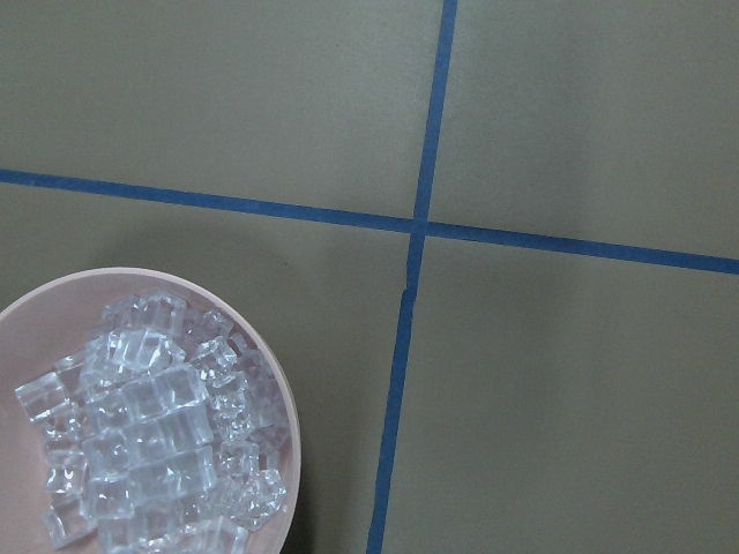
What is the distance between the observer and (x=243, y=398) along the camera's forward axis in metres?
0.319

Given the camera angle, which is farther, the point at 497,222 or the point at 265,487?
the point at 497,222

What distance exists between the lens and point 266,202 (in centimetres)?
38.5

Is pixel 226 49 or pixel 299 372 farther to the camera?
pixel 226 49

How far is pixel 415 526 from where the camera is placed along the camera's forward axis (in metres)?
0.357

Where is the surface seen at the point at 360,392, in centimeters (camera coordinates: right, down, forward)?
(-0.7, 8.1, 36.8)

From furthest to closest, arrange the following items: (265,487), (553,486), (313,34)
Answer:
(313,34)
(553,486)
(265,487)

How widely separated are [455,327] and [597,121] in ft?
0.571

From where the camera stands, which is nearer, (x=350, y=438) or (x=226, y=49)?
(x=350, y=438)

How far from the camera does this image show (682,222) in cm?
36.1

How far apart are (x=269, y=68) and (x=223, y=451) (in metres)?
0.269

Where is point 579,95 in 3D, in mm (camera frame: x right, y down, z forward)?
(146, -126, 374)

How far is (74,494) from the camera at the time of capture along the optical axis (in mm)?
329

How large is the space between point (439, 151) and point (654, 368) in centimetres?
20.6

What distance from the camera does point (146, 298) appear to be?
325 mm

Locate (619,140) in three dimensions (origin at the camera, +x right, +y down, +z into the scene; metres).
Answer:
(0.172, -0.094, 0.369)

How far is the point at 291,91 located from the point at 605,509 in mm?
360

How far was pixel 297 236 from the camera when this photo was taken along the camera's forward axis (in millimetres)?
381

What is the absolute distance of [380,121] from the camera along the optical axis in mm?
384

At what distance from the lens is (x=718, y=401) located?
0.349 metres

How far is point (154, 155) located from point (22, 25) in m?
0.155

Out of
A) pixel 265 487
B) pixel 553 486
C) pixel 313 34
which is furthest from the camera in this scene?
pixel 313 34

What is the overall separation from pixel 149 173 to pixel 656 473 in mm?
409
